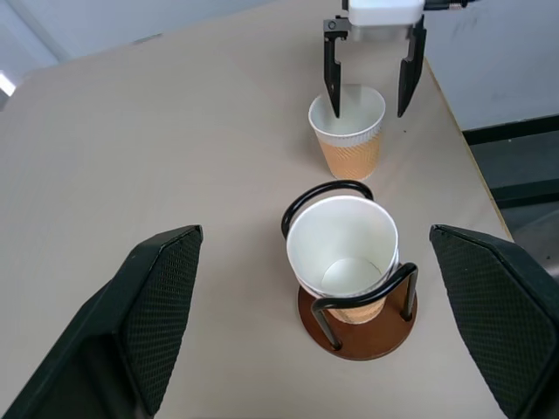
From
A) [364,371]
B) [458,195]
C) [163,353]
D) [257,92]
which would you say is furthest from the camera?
[257,92]

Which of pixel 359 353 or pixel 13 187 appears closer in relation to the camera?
pixel 359 353

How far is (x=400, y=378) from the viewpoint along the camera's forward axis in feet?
0.885

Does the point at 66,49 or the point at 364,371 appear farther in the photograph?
the point at 66,49

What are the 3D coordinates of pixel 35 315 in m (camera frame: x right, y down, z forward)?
(-0.279, 0.120, 0.387)

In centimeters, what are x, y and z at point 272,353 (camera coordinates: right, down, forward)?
(-0.7, 12.7, 30.3)

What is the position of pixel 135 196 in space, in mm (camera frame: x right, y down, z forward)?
(-188, -18, 449)

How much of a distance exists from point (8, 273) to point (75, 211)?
0.357 feet

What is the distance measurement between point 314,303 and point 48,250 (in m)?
0.392

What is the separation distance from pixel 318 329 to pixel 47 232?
0.384 metres

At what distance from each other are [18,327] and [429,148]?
503 millimetres

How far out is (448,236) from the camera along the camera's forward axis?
0.311 ft

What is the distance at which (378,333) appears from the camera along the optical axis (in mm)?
284

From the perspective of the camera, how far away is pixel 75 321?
0.061 meters

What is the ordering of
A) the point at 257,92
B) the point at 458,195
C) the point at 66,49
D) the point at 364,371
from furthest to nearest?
1. the point at 66,49
2. the point at 257,92
3. the point at 458,195
4. the point at 364,371

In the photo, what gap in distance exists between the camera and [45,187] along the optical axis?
0.506 metres

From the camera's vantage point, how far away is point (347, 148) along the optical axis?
12.94 inches

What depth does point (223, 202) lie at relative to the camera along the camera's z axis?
0.408m

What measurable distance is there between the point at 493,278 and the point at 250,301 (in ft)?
0.921

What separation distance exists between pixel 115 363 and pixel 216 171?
388 mm

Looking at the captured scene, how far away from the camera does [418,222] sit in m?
0.338

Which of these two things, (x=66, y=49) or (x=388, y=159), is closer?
(x=388, y=159)

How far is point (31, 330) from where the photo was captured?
0.378 m
